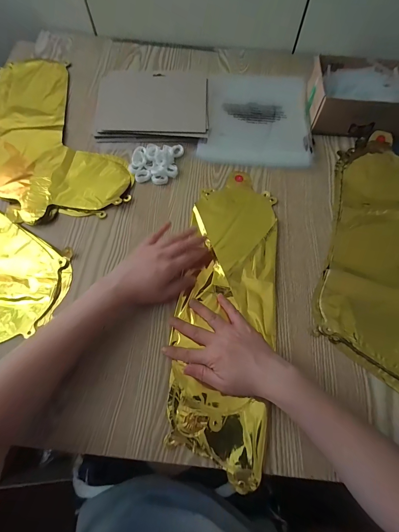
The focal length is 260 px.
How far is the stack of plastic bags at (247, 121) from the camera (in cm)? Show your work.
Opposite edges: (197, 145), (313, 145)
Physical size ~ 22.7 cm
Size in the image = 313 - 197 = 116 px
Distance from the camera = focal length * physical size / size in the image = 260 * 22.7 / 116 = 50.9 cm
